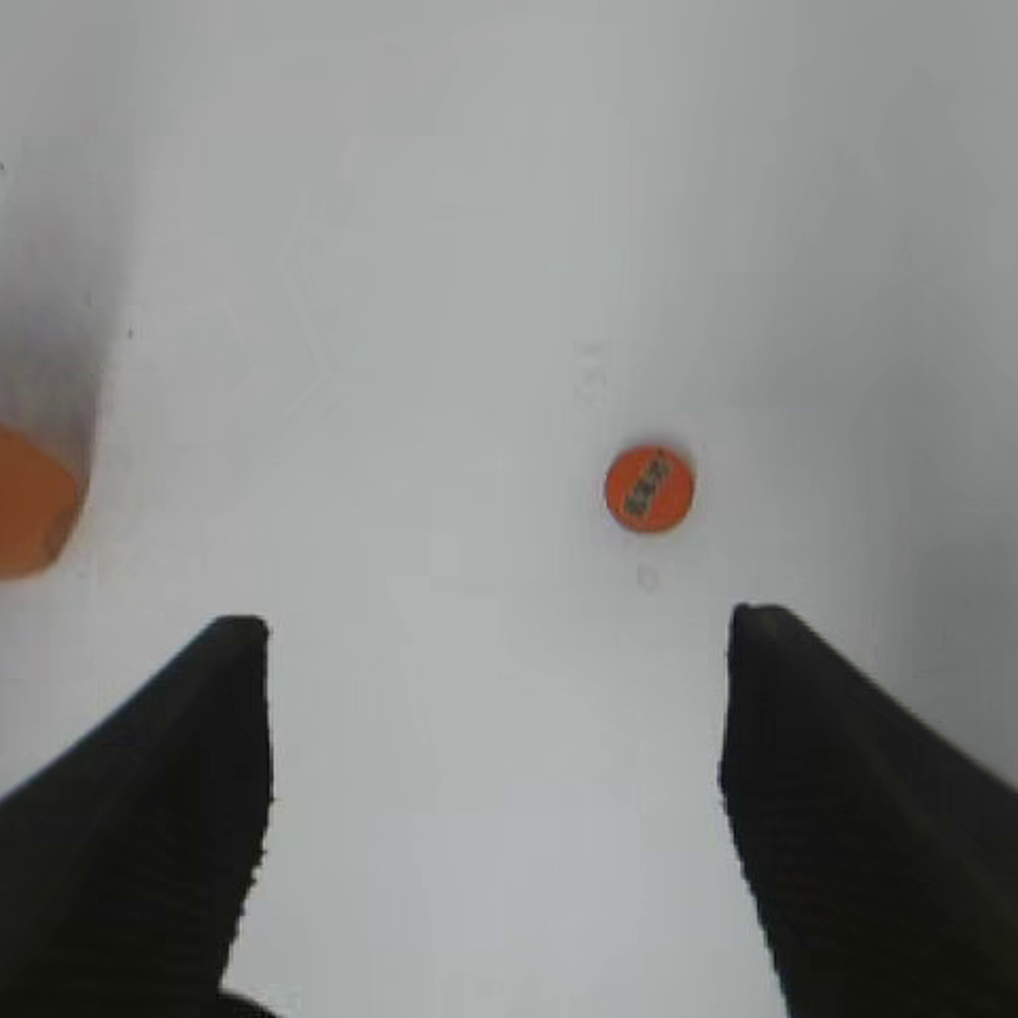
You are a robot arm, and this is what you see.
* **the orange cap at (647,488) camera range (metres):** 0.35
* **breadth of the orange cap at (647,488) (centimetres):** 3
